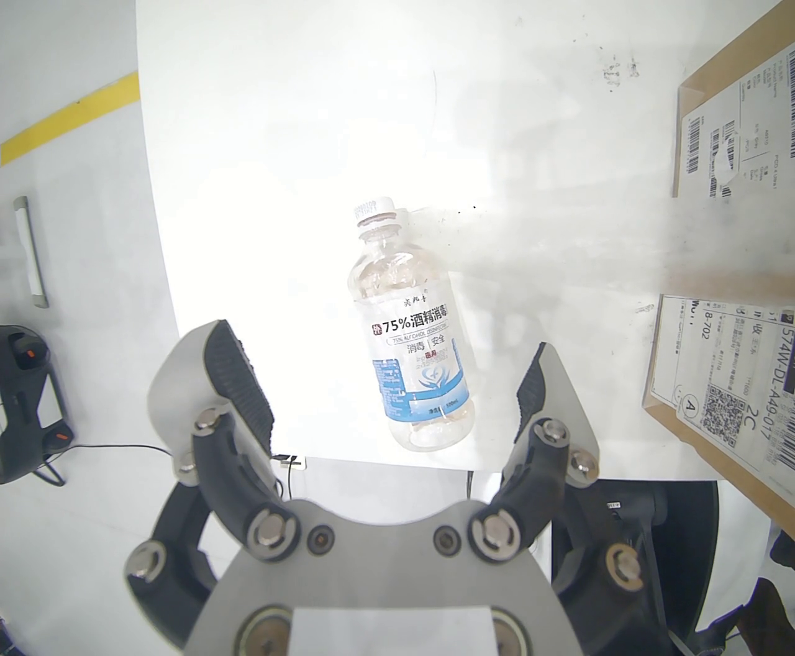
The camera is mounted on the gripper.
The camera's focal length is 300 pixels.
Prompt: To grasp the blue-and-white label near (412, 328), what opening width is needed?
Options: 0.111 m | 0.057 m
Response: 0.057 m

